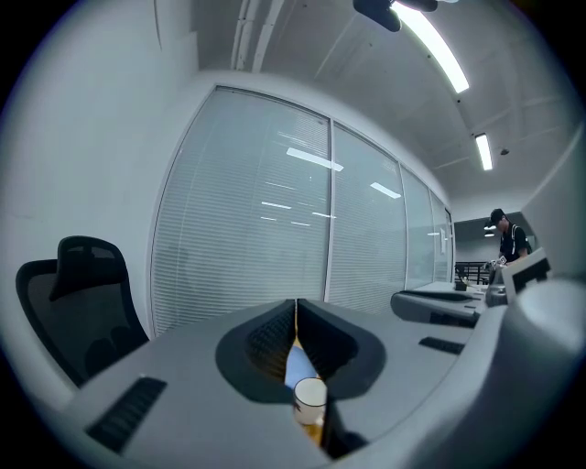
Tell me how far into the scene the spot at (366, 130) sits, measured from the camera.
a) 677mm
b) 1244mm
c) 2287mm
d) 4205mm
b
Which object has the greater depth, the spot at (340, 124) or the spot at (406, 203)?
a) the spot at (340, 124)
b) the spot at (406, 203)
b
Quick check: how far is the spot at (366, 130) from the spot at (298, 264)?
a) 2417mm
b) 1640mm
b
